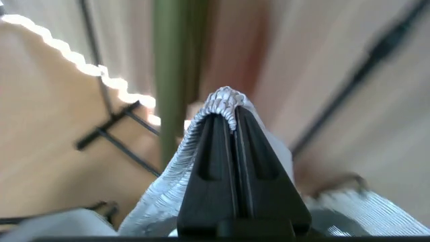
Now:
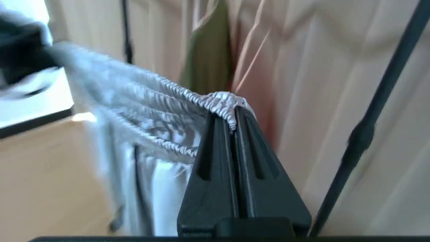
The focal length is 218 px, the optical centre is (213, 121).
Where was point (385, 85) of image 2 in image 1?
out of view
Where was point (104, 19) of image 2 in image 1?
out of view
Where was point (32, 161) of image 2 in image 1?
out of view
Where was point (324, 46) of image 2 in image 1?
out of view
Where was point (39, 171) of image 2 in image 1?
out of view
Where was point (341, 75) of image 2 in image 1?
out of view
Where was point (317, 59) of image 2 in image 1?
out of view
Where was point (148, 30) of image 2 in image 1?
out of view
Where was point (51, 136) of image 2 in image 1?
out of view
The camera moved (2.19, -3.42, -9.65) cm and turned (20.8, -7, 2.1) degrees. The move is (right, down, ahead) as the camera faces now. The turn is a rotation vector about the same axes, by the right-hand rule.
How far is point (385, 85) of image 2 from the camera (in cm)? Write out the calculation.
Same point in image 1: out of view, so can't triangulate
Depth ≈ 30.8 cm
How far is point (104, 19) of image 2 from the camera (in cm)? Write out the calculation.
Same point in image 1: out of view, so can't triangulate
Depth ≈ 89.7 cm
